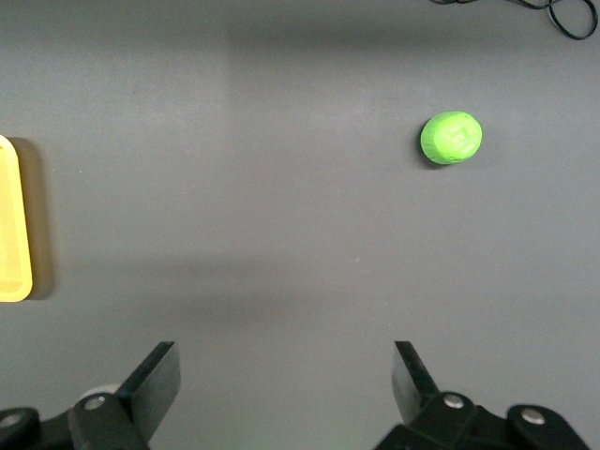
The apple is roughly 8.0 cm across.
